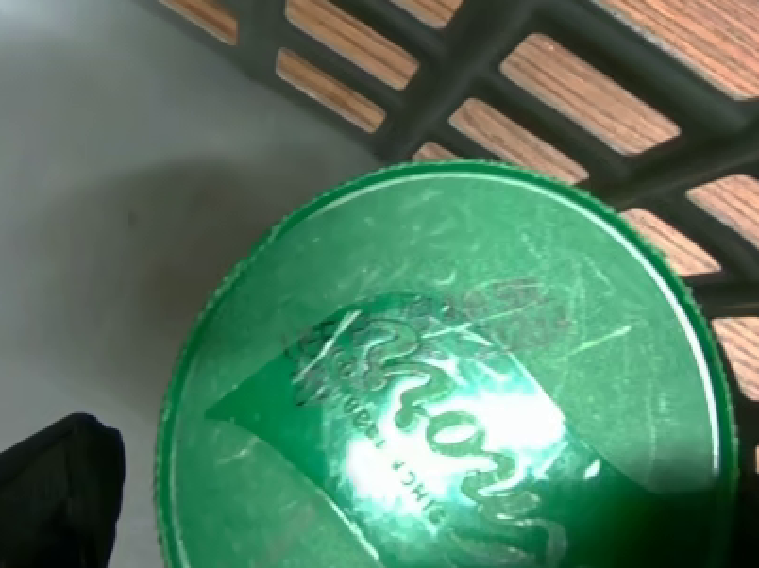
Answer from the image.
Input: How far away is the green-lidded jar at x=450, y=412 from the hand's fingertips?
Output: 31 millimeters
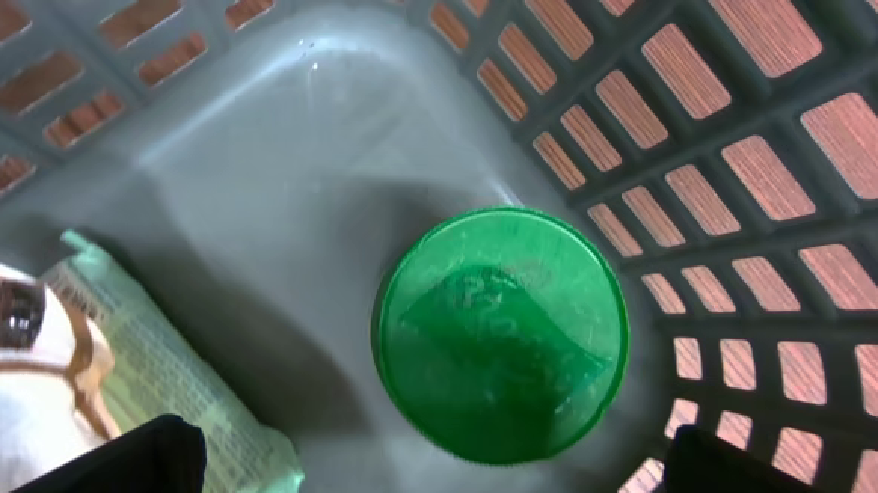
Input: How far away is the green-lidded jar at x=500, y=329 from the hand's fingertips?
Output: 40 millimeters
